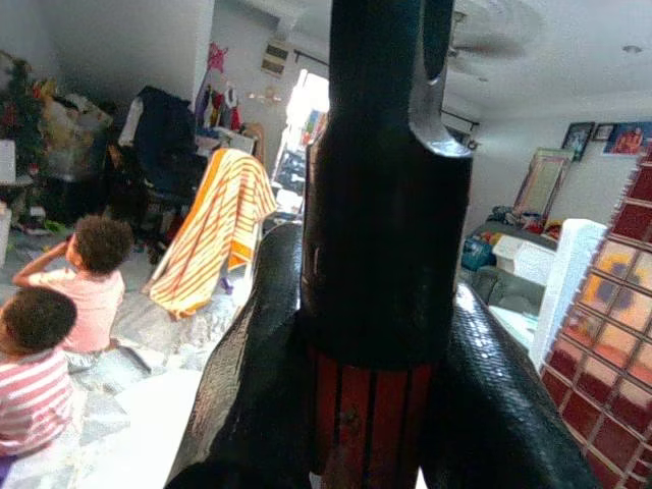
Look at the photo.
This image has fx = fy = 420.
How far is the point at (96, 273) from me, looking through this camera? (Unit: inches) ~53.3 in.
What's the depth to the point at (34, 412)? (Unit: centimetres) ~102.7 cm.
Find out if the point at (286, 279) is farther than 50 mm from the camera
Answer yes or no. Yes.
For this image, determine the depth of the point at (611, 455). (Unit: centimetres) ~48.3 cm.
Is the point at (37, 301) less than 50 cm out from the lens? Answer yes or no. No.
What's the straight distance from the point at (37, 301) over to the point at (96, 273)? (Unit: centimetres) ~35.9 cm.
